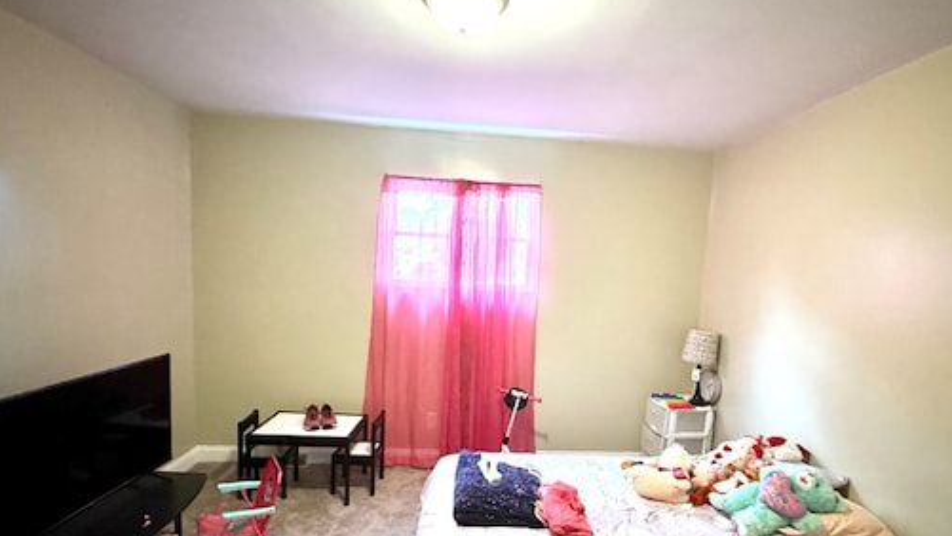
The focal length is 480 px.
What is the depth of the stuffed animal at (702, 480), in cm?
245.5
